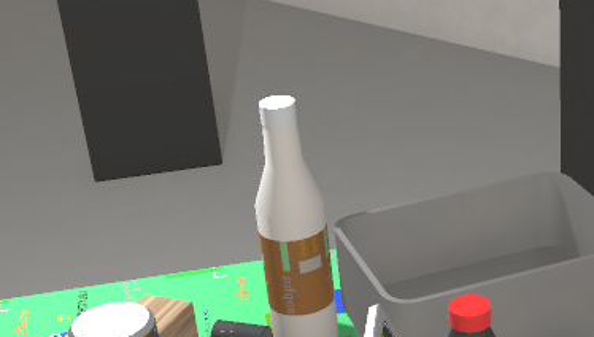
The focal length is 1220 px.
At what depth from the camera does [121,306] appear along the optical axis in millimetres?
970

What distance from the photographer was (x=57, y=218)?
2.896 meters

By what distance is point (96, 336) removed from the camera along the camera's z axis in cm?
93.3

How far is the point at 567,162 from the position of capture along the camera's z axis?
2.633 meters

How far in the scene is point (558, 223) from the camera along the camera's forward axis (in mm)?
1088
